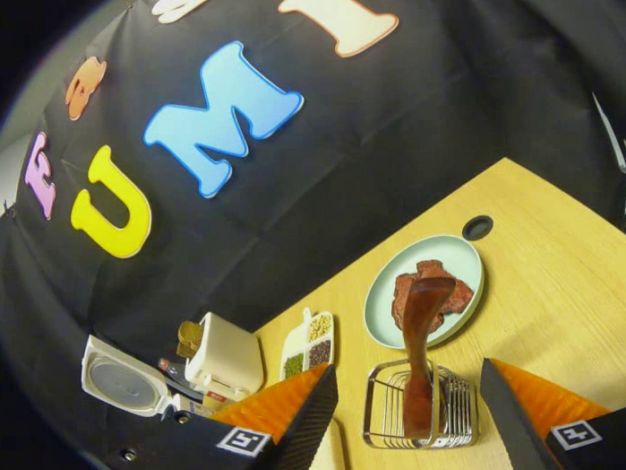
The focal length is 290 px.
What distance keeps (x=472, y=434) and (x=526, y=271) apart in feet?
0.757

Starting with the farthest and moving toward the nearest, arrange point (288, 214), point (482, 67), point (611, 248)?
point (288, 214) → point (482, 67) → point (611, 248)

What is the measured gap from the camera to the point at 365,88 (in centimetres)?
55.9

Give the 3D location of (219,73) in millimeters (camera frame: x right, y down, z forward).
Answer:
(-265, -429, 575)

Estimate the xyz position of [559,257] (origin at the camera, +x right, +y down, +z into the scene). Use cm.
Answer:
(28.5, 2.9, 24.8)

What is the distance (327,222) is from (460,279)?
413 millimetres

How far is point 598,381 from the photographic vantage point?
12.3 centimetres

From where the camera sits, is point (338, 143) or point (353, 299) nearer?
point (353, 299)

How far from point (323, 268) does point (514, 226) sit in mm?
515

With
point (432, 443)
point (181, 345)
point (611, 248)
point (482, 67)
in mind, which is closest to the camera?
point (432, 443)

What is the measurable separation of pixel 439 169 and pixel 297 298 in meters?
0.550

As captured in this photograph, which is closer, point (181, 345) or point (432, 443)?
point (432, 443)

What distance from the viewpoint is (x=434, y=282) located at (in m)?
0.156

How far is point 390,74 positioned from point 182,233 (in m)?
0.690

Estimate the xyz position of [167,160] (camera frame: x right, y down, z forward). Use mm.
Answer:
(-407, -219, 676)

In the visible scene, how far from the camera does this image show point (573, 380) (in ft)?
0.481

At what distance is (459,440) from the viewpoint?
0.569 feet

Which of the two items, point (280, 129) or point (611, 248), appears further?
point (280, 129)

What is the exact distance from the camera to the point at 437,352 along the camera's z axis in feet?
1.004

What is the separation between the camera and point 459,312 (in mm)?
313

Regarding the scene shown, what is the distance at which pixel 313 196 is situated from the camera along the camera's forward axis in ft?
2.276

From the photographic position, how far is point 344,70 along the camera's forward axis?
54.8 centimetres

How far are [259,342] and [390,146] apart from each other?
654 mm
